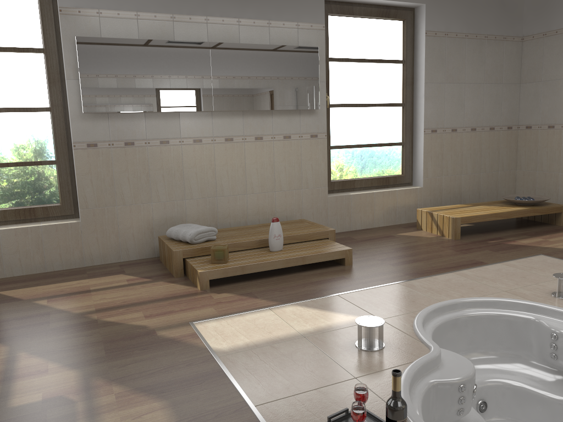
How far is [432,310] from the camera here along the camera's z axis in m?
2.94

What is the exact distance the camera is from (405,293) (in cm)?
328

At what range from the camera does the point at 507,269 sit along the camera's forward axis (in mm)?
3731

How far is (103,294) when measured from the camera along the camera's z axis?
3.47m

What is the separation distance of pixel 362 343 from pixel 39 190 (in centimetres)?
310

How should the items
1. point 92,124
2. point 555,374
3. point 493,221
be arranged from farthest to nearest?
point 493,221, point 92,124, point 555,374

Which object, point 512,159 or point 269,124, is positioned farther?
point 512,159

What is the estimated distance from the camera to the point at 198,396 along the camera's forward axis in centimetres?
209

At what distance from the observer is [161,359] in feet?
8.03

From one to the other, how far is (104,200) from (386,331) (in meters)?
2.71

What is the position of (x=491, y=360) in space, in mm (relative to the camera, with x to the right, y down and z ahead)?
(1308, 934, 3039)

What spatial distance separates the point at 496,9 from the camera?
18.8ft

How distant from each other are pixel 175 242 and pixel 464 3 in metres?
4.23

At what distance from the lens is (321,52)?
16.0 ft

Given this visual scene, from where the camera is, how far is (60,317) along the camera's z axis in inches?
120

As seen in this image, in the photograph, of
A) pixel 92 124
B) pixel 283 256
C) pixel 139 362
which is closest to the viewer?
pixel 139 362

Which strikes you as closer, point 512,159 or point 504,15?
point 504,15

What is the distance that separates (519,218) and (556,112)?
132cm

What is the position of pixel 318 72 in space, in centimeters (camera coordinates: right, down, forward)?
(37, -136, 480)

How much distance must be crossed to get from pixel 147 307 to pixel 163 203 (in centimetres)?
145

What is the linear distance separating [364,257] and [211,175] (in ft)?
5.24

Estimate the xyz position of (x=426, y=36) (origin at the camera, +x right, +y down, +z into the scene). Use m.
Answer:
(1.61, -1.93, 5.38)
